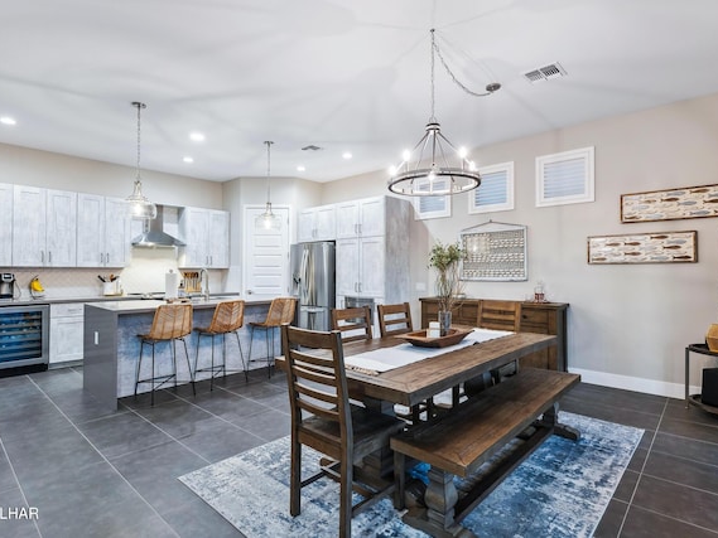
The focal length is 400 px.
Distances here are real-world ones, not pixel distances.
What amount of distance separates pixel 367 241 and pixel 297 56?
3.17 m

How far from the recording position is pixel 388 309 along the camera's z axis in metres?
3.56

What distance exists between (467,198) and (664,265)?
2406 mm

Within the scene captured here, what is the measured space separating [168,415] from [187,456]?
971mm

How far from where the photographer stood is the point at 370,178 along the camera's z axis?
6989mm

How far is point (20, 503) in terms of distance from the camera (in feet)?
7.34

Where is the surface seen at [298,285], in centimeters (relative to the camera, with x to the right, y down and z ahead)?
(-107, 29, 698)

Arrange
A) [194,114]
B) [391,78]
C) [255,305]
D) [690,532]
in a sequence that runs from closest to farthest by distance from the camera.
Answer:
[690,532] < [391,78] < [194,114] < [255,305]

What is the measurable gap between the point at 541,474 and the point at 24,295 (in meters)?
6.60

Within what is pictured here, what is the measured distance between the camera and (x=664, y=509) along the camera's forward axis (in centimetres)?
224

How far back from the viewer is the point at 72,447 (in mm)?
2934

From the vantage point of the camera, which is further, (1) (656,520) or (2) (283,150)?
(2) (283,150)

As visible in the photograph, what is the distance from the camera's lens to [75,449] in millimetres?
2915

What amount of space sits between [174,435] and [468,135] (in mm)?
4670

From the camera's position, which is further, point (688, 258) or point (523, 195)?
point (523, 195)

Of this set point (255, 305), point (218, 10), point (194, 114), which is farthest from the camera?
point (255, 305)

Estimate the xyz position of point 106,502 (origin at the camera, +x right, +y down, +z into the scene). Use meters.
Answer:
(-1.45, 1.34, 2.26)

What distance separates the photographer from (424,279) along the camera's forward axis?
6.21m

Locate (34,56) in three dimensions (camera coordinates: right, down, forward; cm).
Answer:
(-264, -174, 319)

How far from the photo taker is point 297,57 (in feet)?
10.7

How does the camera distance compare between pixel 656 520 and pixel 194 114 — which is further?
pixel 194 114

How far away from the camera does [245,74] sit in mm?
3550

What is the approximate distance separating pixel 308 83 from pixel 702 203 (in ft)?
13.4
